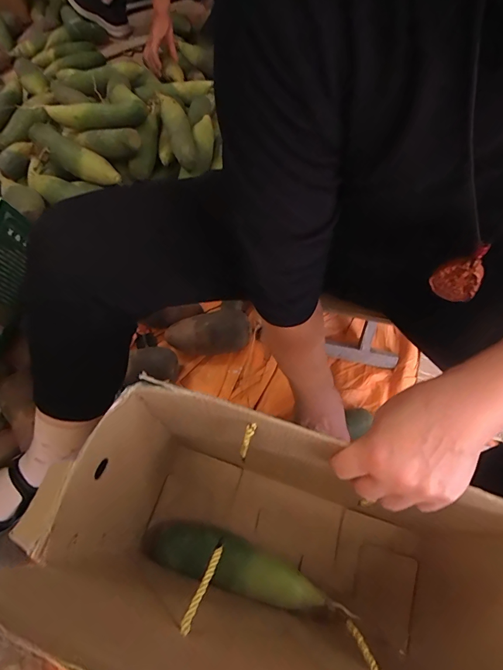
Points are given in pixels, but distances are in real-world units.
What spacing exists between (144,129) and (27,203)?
0.28m

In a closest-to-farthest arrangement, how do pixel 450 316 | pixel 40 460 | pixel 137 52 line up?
pixel 450 316, pixel 40 460, pixel 137 52

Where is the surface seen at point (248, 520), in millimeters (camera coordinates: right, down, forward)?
(-4, 252, 491)

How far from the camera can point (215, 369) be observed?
0.70 metres

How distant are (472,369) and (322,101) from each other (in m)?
0.21

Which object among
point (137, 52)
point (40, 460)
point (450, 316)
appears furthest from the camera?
point (137, 52)

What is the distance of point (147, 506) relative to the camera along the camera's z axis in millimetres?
477

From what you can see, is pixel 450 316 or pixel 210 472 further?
pixel 210 472

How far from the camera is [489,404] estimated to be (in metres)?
0.25

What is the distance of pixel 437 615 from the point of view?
410mm

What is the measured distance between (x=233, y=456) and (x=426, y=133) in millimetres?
439

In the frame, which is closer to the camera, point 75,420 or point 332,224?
point 332,224

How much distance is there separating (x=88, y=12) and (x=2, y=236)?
1.26m

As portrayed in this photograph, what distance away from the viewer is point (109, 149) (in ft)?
2.49

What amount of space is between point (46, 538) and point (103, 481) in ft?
0.24

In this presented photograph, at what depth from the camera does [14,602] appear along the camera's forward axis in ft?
0.60

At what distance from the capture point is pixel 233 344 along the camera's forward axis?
677 mm

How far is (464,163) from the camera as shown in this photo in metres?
0.20

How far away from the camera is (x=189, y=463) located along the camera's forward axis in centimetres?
51.8

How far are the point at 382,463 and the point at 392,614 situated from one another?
313 mm

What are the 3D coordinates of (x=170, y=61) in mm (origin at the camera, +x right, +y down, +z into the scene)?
(-225, -758, 1001)

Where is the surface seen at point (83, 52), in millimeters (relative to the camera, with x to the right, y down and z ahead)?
(-549, -924, 1180)
